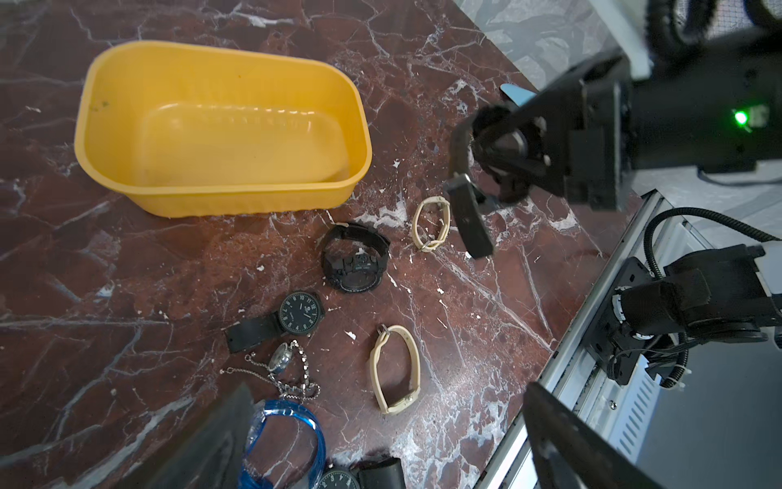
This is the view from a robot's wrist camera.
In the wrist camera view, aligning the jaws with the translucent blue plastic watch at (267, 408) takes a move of 0.10 m to the left and 0.12 m down.
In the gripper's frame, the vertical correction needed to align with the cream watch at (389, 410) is 0.15 m down.
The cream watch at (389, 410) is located 0.17 m from the end effector's fingertips.
